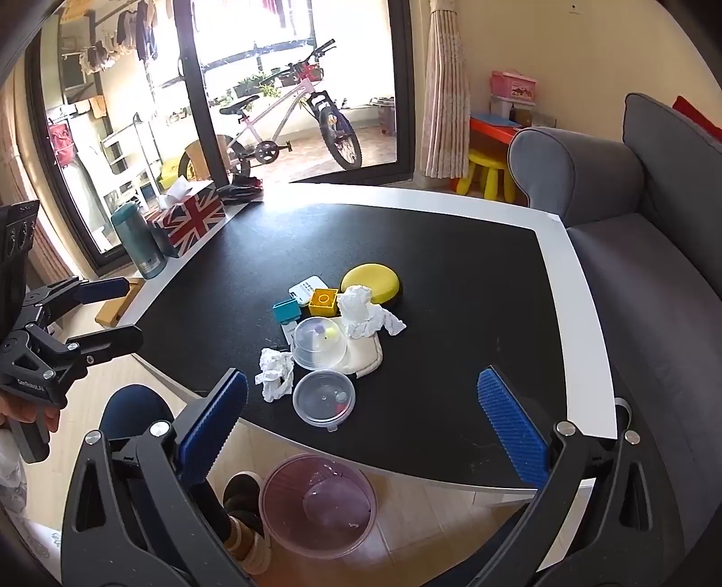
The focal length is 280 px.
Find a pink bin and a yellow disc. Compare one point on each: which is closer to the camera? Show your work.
Pink bin: at (515, 86), depth: about 97.5 cm
Yellow disc: at (377, 278), depth: about 34.9 cm
Comparison: 34.9 < 97.5
Closer to the camera: yellow disc
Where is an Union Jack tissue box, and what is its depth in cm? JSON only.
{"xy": [179, 227], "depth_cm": 46.7}
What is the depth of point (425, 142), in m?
1.30
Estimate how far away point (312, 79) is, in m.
1.29
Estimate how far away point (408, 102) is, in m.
1.25
